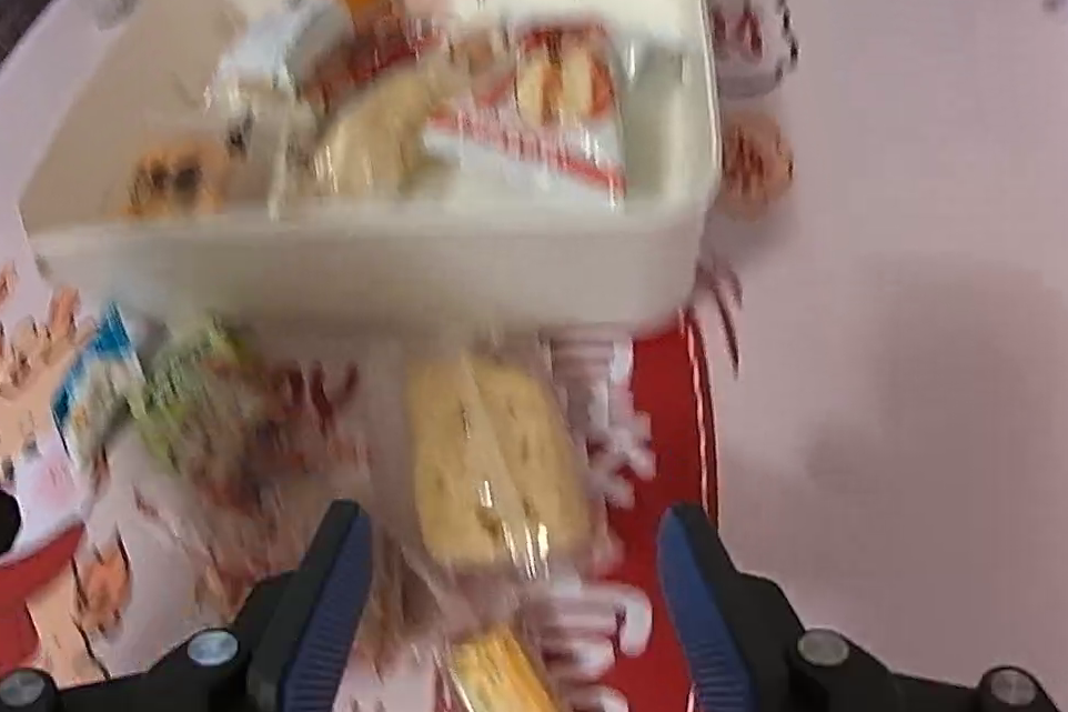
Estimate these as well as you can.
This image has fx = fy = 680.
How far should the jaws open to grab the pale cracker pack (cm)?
I'd estimate 5.6 cm.

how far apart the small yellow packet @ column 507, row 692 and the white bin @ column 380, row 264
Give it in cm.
14.8 cm or so.

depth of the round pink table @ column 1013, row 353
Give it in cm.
The camera is 22.4 cm from the round pink table.

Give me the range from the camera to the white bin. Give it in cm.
The depth is 22.9 cm.

